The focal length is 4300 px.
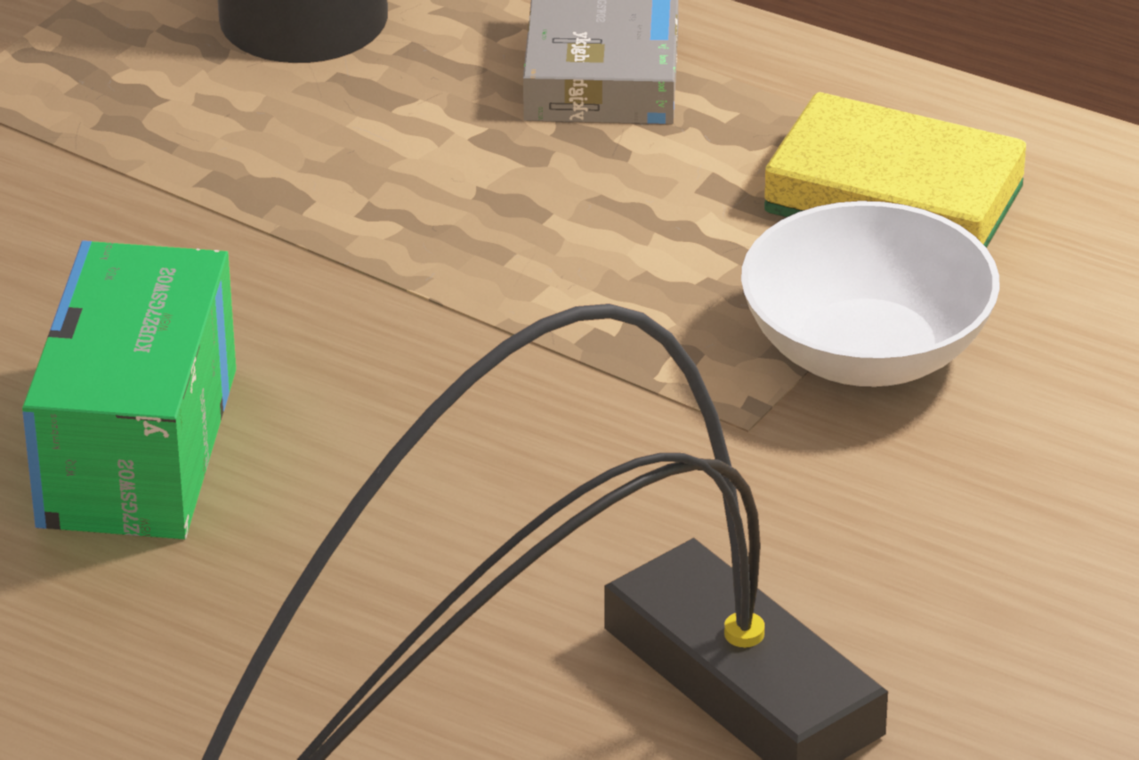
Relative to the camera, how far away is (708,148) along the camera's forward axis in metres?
2.141

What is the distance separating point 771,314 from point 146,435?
313mm

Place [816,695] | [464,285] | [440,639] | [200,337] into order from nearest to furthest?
[440,639], [816,695], [200,337], [464,285]

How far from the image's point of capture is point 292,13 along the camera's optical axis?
2.182 metres

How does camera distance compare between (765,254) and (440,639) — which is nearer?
(440,639)

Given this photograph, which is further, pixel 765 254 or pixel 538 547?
pixel 765 254

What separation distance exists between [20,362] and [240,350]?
10.3 centimetres

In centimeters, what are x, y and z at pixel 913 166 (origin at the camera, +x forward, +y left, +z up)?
(208.1, -16.7, 10.3)

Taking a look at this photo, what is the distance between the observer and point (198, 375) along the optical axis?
1913mm

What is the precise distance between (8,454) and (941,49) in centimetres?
177.6

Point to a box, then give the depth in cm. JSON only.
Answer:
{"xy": [601, 60], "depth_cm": 215.3}

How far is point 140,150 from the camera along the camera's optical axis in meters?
2.142

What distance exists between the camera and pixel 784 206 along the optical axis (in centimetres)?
209.2

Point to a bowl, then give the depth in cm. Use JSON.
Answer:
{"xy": [869, 291], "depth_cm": 203.8}

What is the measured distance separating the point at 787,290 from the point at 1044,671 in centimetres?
26.7

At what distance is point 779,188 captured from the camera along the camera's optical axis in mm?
2085

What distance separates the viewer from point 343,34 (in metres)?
2.198

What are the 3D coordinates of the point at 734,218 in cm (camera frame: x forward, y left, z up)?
(209.5, -8.0, 7.9)

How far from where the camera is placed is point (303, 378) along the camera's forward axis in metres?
2.001
